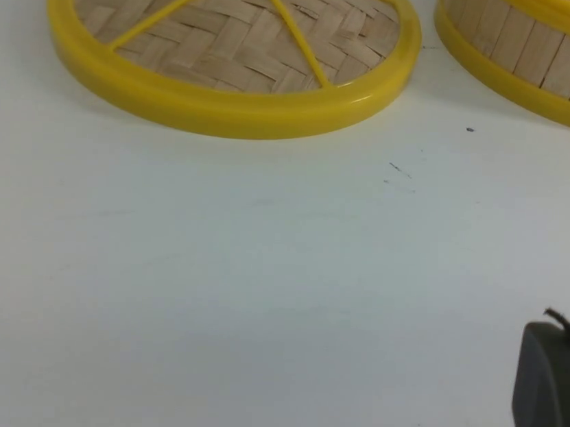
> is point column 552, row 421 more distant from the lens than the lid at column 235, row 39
no
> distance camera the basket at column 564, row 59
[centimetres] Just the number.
33.9
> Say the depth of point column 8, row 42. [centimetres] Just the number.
34.8
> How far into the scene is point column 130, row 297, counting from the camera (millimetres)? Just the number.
240
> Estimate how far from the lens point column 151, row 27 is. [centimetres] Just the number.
32.8
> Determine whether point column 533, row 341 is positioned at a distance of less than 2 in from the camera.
no
